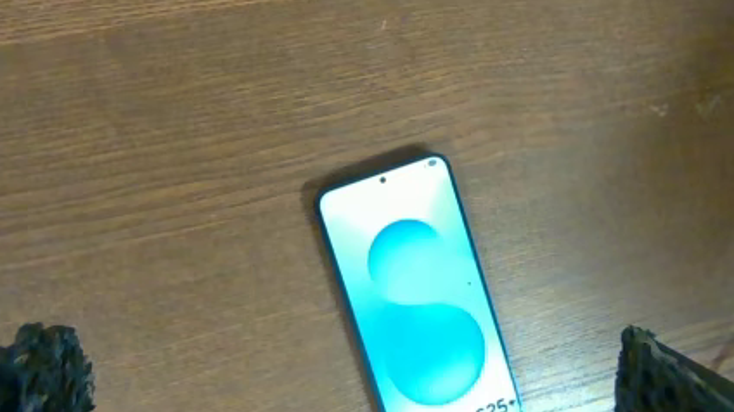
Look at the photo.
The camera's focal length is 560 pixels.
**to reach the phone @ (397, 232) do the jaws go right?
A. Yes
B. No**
A.

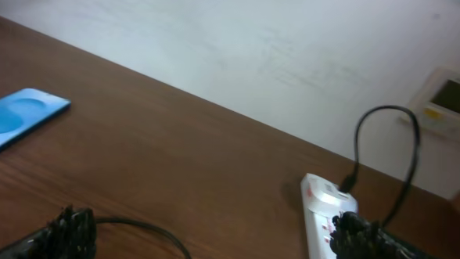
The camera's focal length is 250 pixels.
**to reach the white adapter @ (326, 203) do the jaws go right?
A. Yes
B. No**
A.

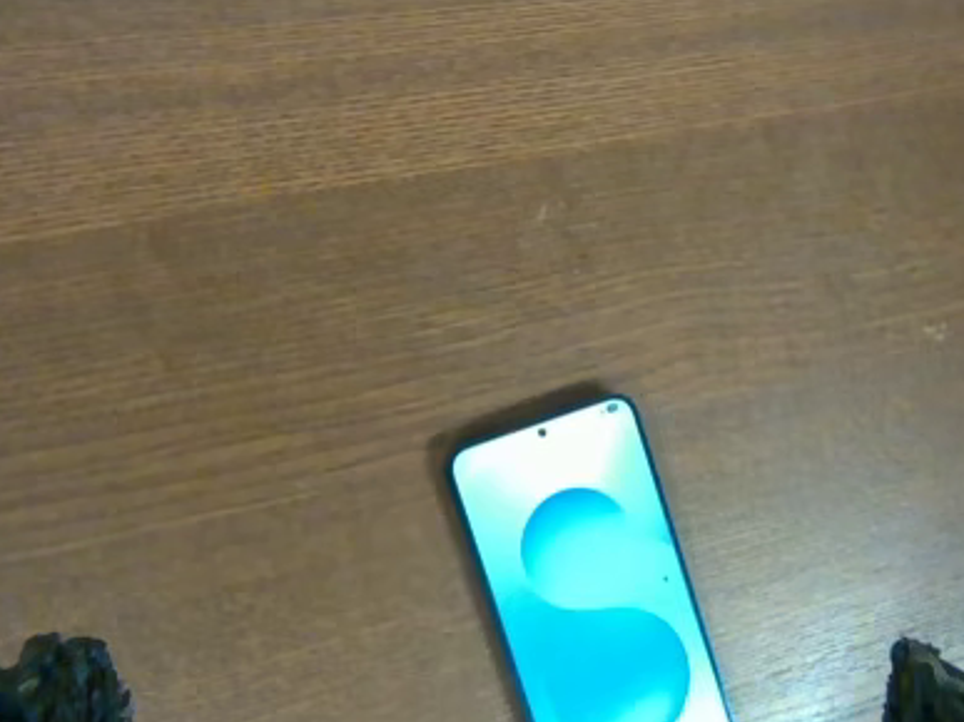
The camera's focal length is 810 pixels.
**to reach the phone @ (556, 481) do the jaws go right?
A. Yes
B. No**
A.

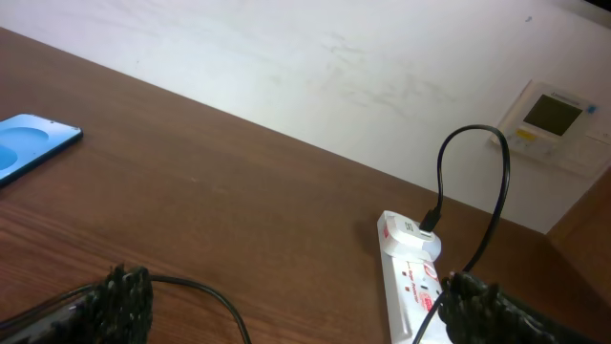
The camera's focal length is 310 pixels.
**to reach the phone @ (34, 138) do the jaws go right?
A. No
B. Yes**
A.

